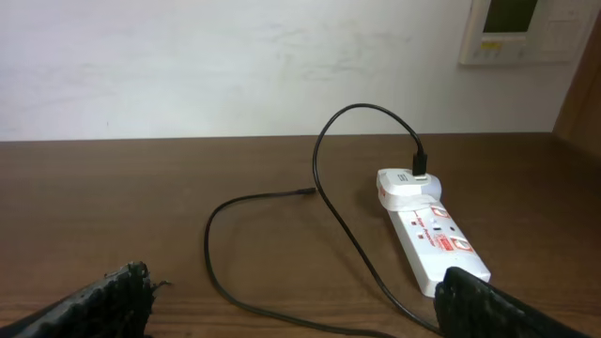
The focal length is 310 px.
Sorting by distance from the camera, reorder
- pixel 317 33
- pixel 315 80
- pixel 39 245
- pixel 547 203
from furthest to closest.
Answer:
pixel 315 80, pixel 317 33, pixel 547 203, pixel 39 245

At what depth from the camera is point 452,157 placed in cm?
54.2

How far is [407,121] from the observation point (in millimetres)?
625

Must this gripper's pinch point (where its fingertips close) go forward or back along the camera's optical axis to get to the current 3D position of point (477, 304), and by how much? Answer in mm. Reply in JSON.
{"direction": "back", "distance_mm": 19}

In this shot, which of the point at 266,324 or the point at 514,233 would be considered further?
the point at 514,233

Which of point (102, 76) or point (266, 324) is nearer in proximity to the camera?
point (266, 324)

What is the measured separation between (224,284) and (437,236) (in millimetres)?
226

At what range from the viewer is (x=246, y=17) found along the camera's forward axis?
1.710ft

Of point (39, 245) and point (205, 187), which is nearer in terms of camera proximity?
point (39, 245)

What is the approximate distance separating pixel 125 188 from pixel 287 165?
0.253 metres

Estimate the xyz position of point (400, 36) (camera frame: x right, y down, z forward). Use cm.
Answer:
(18.5, -23.7, 54.6)

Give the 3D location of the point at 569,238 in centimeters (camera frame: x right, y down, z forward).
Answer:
(32.2, 8.4, 35.8)

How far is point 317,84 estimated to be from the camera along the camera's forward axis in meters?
0.581

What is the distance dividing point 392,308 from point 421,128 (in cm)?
44.7

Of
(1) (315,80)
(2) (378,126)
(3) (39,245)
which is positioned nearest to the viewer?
(3) (39,245)

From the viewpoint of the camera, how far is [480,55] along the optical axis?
56.1cm

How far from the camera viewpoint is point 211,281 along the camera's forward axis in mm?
306

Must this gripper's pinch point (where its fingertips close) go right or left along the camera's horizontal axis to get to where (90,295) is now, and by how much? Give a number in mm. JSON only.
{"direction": "left", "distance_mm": 48}

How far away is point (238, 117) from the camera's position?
60.6cm

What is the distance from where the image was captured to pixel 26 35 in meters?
0.519

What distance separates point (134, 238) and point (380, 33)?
0.505 meters

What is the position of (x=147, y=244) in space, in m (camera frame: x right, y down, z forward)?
(-0.174, 0.089, 0.353)

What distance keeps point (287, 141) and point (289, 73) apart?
128 mm

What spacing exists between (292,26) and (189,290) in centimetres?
44.6

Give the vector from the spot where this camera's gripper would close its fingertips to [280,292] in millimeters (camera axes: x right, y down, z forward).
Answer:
(-17, 86, 200)

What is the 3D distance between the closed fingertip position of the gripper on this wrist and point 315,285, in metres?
0.223

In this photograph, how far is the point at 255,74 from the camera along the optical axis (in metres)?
0.567
